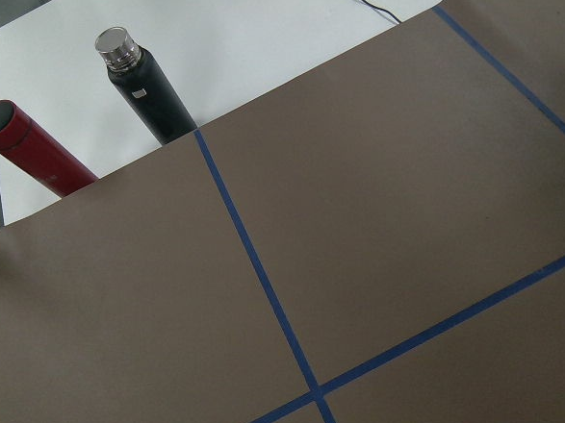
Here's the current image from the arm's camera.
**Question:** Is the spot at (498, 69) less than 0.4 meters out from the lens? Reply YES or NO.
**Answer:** NO.

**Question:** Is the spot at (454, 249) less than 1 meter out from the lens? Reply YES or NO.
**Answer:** YES.

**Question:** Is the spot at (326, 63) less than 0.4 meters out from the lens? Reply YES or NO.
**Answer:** NO.

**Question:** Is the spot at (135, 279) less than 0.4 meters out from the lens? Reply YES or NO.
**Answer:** NO.

